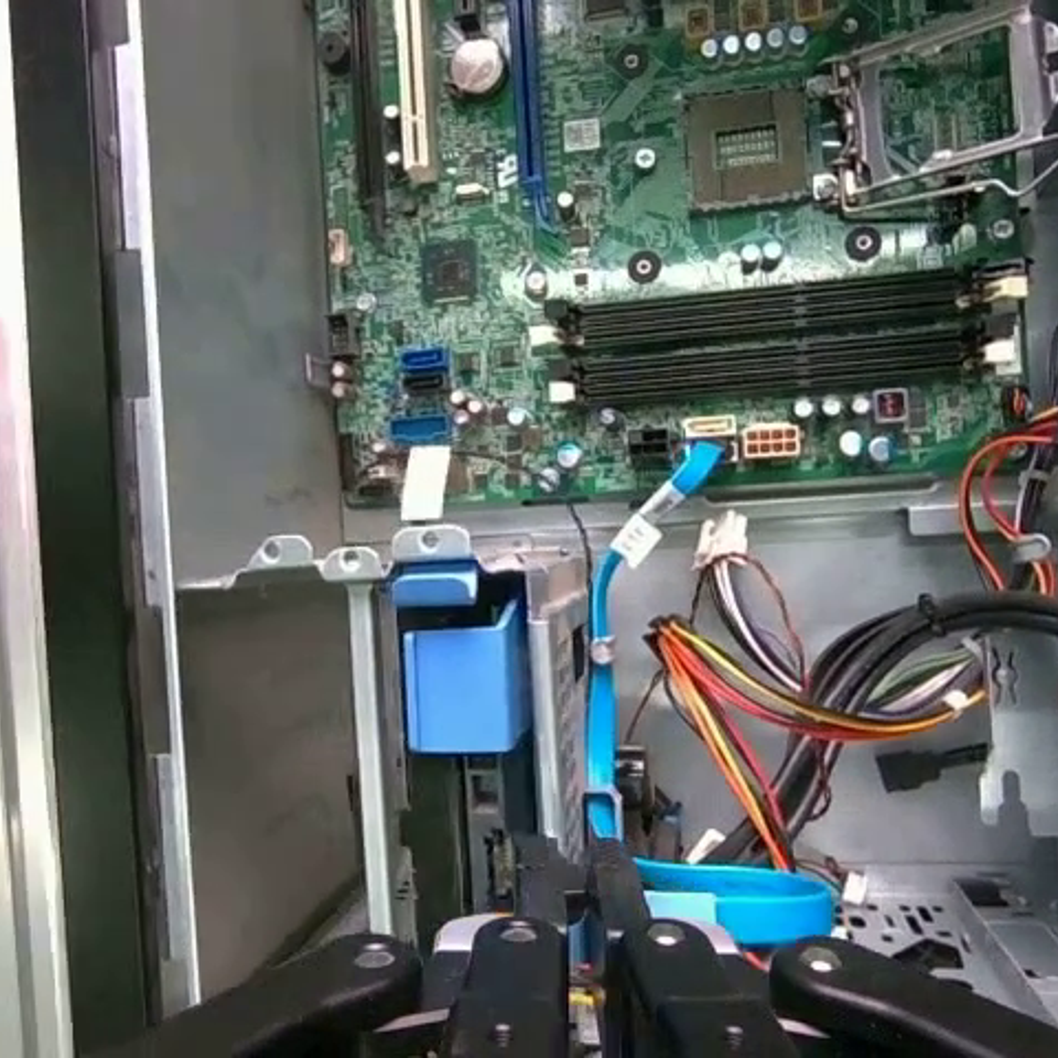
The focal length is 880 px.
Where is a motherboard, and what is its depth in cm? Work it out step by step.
Pixel: (633, 230)
Opposite edges: (327, 252), (1021, 252)
Size in the image = 1021 - 327 = 694 px
Real size ≈ 24.3 cm
Depth = focal length * real size / size in the image = 880 * 24.3 / 694 = 30.8 cm
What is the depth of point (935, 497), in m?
0.30
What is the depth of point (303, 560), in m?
0.19
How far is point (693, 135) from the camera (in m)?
0.30
